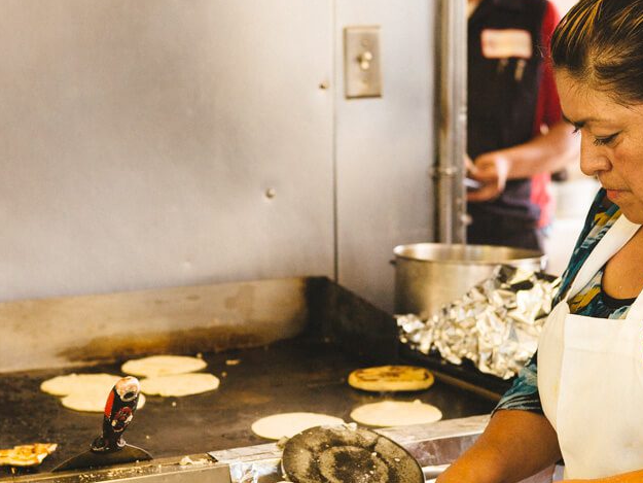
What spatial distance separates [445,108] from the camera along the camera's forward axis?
346 cm

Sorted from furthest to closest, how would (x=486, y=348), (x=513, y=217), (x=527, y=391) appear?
(x=513, y=217) > (x=486, y=348) > (x=527, y=391)

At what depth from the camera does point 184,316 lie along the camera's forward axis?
311 cm

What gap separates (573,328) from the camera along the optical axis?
1748 millimetres

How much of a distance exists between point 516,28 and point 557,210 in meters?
1.14

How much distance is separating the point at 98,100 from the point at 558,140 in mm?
1892

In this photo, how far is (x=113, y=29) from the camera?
307 centimetres

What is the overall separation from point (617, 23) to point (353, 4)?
5.86ft

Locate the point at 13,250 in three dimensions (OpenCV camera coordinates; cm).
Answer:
(-76, 2, 302)

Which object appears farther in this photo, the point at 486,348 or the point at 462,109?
the point at 462,109

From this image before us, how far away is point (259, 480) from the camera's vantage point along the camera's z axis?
2.00 metres

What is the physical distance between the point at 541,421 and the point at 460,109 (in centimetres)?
165

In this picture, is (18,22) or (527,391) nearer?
(527,391)

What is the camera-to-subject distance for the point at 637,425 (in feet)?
5.36

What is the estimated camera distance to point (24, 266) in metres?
3.03

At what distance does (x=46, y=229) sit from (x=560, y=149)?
2.03 metres

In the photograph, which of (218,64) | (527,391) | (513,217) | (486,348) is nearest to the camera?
(527,391)

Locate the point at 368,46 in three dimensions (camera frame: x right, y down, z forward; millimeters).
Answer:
(129, -530, 3364)

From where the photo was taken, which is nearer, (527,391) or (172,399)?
(527,391)

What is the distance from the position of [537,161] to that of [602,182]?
2619 millimetres

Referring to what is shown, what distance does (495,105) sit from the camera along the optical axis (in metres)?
4.44

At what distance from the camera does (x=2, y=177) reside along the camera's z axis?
9.80ft

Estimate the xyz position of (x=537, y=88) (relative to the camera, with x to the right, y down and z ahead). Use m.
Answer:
(0.78, -0.55, 4.44)
